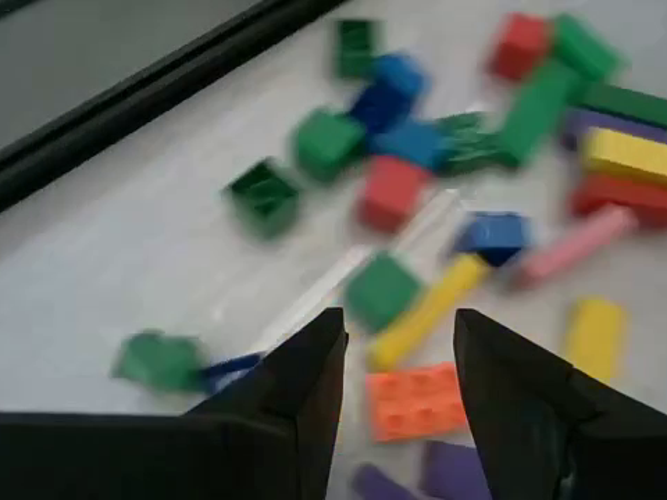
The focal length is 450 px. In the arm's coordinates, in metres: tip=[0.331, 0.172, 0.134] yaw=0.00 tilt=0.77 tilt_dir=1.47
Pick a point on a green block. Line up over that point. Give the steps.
Green block: at (385, 286)
Where the gripper would land: (341, 397)
Offset right in the picture ≈ 0.020 m
Offset up in the picture ≈ 0.052 m
Picture right, in the arm's axes = (cos(yaw), sin(yaw)) = (cos(0.00), sin(0.00)) = (1.000, 0.000)
Picture up, in the arm's axes = (-sin(yaw), cos(yaw)) = (0.000, 1.000)
Move = offset right · picture right + offset up · picture up = 0.020 · (1.000, 0.000) + 0.052 · (0.000, 1.000) = (0.020, 0.052) m
Target = tip + move = (0.331, 0.172) + (0.020, 0.052) = (0.351, 0.224) m
Distance to move = √(0.020² + 0.052²) = 0.056 m
Lined up before moving (within 0.02 m)? 0.056 ≥ 0.02, so no
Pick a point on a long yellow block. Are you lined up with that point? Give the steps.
Long yellow block: at (403, 335)
Where the gripper would land: (341, 397)
Offset right in the picture ≈ 0.029 m
Offset up in the picture ≈ 0.028 m
Picture right, in the arm's axes = (cos(yaw), sin(yaw)) = (cos(0.00), sin(0.00)) = (1.000, 0.000)
Picture up, in the arm's axes = (-sin(yaw), cos(yaw)) = (0.000, 1.000)
Move = offset right · picture right + offset up · picture up = 0.029 · (1.000, 0.000) + 0.028 · (0.000, 1.000) = (0.029, 0.028) m
Target = tip + move = (0.331, 0.172) + (0.029, 0.028) = (0.360, 0.200) m
Distance to move = √(0.029² + 0.028²) = 0.040 m
Lined up (within 0.02 m)? 0.040 ≥ 0.02, so no
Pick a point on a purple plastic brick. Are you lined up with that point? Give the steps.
Purple plastic brick: at (452, 477)
Where the gripper would land: (341, 397)
Offset right in the picture ≈ 0.052 m
Offset up in the picture ≈ -0.037 m
Picture right, in the arm's axes = (cos(yaw), sin(yaw)) = (cos(0.00), sin(0.00)) = (1.000, 0.000)
Picture up, in the arm's axes = (-sin(yaw), cos(yaw)) = (0.000, 1.000)
Move = offset right · picture right + offset up · picture up = 0.052 · (1.000, 0.000) + (-0.037) · (0.000, 1.000) = (0.052, -0.037) m
Target = tip + move = (0.331, 0.172) + (0.052, -0.037) = (0.383, 0.135) m
Distance to move = √(0.052² + (-0.037)²) = 0.064 m
Lined up (within 0.02 m)? 0.064 ≥ 0.02, so no
